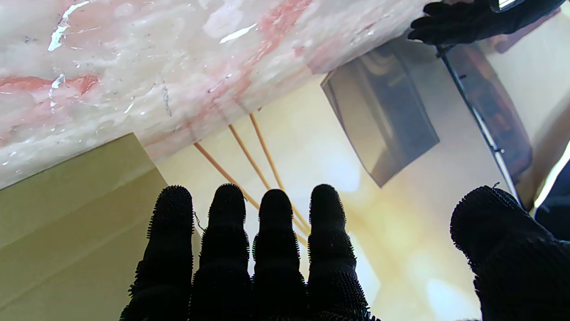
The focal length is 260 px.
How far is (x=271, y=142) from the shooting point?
0.688 metres

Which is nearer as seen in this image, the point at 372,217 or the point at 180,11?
the point at 180,11

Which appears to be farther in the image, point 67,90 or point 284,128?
point 284,128

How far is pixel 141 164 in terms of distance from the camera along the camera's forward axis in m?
0.325

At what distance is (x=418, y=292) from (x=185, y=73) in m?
0.825

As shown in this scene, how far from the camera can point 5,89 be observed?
0.155 m

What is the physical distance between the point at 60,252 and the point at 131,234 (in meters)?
0.068

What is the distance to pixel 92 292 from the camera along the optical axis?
263 millimetres

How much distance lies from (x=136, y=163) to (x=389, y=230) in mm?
695

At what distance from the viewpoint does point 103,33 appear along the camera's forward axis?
0.539 feet

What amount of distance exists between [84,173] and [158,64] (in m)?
0.168

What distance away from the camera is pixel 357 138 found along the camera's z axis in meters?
0.802

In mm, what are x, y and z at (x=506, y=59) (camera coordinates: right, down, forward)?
(1336, -608, 1570)

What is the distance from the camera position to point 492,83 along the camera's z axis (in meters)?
1.495

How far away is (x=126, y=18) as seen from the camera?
0.165 meters

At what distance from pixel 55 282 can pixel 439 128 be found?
1074 mm

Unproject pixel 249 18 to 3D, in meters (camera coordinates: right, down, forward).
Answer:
(-0.035, -0.142, 0.255)

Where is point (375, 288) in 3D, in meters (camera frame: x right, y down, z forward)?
(0.241, 0.339, 0.678)

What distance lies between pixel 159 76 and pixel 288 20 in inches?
6.48

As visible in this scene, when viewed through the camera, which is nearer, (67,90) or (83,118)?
(67,90)

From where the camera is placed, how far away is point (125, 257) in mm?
287

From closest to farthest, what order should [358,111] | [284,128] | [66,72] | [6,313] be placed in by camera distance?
[66,72] → [6,313] → [284,128] → [358,111]

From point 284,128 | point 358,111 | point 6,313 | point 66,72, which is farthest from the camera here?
point 358,111
